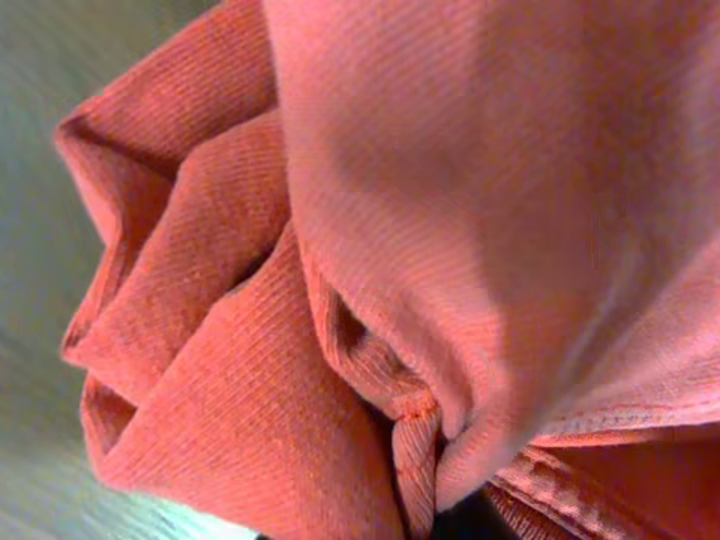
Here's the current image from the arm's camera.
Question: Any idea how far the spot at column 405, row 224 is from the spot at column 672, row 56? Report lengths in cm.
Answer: approximately 4.3 centimeters

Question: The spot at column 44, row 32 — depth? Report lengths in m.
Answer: approximately 0.081 meters

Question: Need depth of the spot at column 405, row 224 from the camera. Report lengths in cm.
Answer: approximately 7.2 centimeters

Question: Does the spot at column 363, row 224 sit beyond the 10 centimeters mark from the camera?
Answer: no

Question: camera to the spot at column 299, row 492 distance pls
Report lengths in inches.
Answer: approximately 2.9 inches

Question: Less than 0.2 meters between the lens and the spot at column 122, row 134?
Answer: yes

